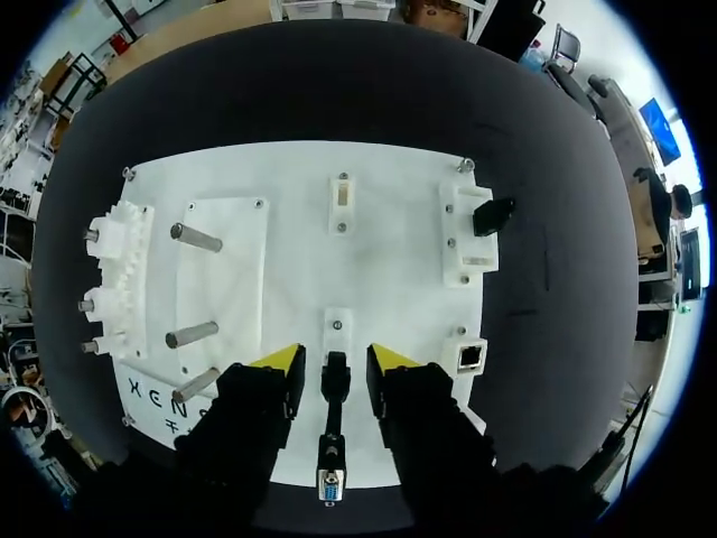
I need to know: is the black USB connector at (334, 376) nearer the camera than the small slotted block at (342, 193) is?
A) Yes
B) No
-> A) Yes
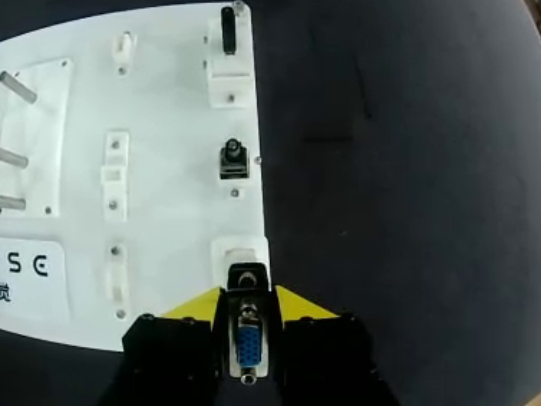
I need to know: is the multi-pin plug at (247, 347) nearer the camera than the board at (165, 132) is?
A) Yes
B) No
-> A) Yes
